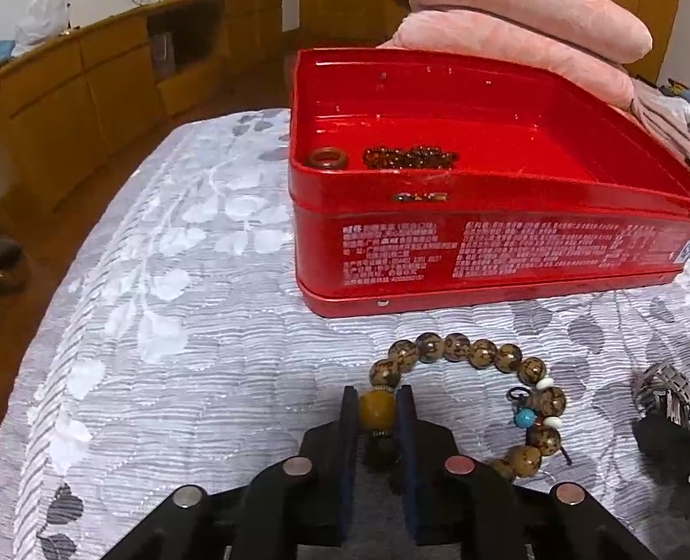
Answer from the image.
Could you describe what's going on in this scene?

A dark two-fingered gripper is positioned at a bracelet of brown beads lying on a patterned fabric cover. Behind it is an open red container with a small brown ring and a cluster of dark beads inside. Pink cushion-like items and wooden cabinets are visible in the background.

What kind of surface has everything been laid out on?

A grey and white leaf-patterned quilted cover

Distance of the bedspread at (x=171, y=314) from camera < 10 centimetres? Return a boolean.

false

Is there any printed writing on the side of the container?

Yes, in pale lettering

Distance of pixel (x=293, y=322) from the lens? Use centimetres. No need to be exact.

15 centimetres

